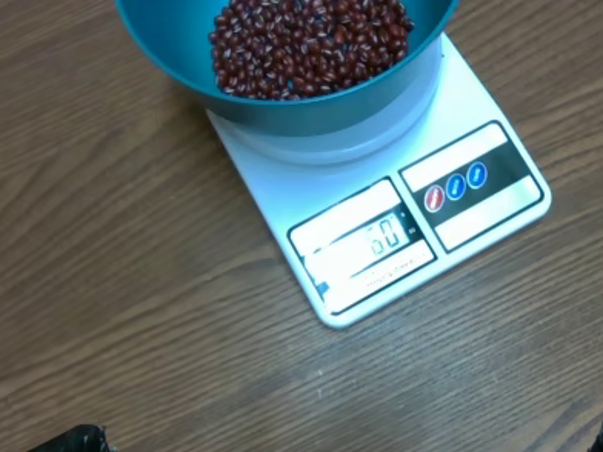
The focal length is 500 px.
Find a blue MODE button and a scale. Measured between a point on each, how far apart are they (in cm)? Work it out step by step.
Blue MODE button: at (477, 171), depth ≈ 28.8 cm
Scale: at (388, 197), depth ≈ 28.5 cm
Gap across the image ≈ 5.4 cm
Depth gap = 28.8 − 28.5 = 0.3 cm
Total distance = √(gap across the image² + depth gap²) = √(5.4² + 0.3²) = 5.4 cm
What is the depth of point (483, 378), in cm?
27.9
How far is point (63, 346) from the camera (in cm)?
29.3
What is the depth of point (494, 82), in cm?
32.3
